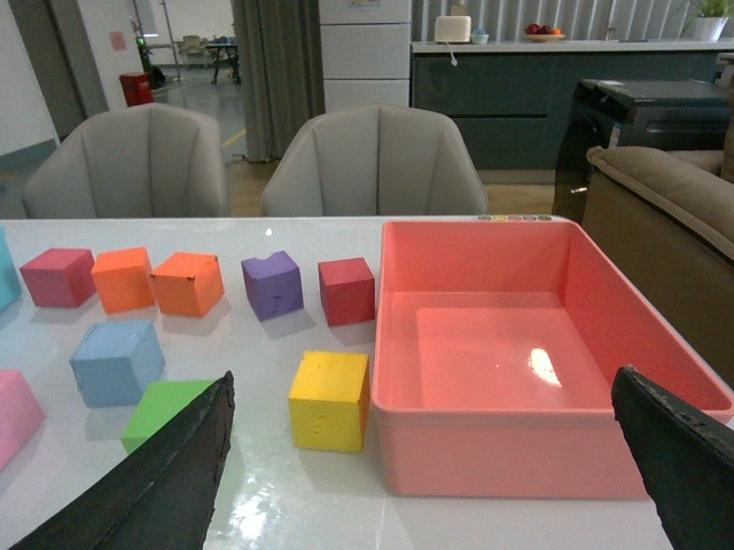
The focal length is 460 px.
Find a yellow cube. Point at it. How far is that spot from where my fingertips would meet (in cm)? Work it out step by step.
Where the fingertips would meet: at (404, 383), depth ~ 10.0 cm
Yellow cube: at (330, 400), depth ~ 37.1 cm
Forward = object depth - fingertip depth = 37.1 - 10.0 = 27.1 cm
Right of the fingertips ~ -3.8 cm
Down from the fingertips ~ 7.5 cm
Straight-line distance = sqrt(forward**2 + right**2 + down**2) = sqrt(27.1**2 + (-3.8)**2 + 7.5**2) = 28.4 cm
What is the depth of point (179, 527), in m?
0.077
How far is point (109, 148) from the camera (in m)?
1.071
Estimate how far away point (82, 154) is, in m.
1.053
